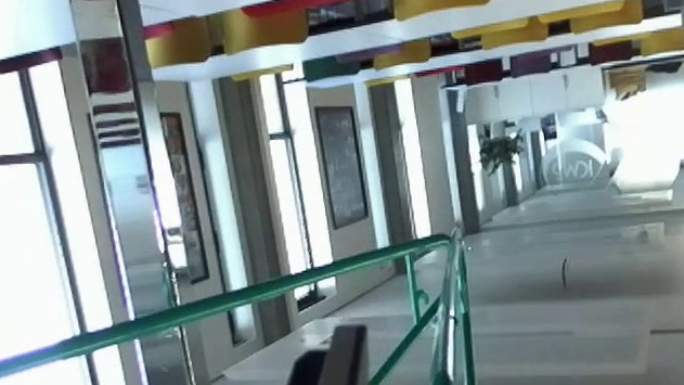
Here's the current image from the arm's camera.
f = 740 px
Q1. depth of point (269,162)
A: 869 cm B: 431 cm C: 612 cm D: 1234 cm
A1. C

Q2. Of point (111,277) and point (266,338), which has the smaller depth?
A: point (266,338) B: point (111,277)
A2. B

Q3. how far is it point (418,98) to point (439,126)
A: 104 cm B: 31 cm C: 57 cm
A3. B

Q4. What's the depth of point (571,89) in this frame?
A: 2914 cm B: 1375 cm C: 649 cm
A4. C

